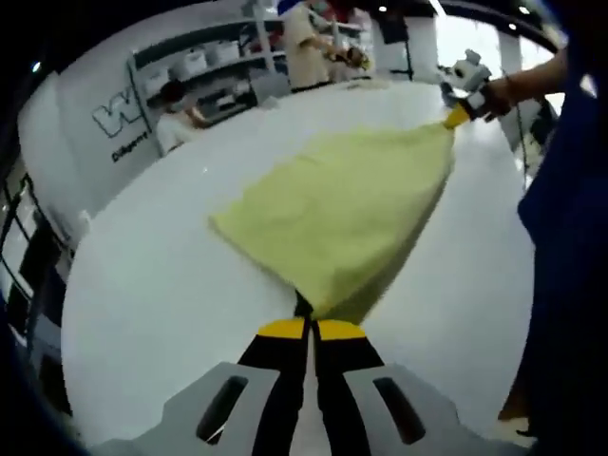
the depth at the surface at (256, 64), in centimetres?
Maybe 219.1 cm.
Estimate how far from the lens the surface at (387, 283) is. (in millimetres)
143 mm from the camera.
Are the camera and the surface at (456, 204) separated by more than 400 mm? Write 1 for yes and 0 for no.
0
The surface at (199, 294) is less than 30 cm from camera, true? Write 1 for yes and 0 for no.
1
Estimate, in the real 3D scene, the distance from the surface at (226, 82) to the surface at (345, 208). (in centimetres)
The distance is about 299.4 cm.
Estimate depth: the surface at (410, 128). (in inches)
Maybe 14.0 in.
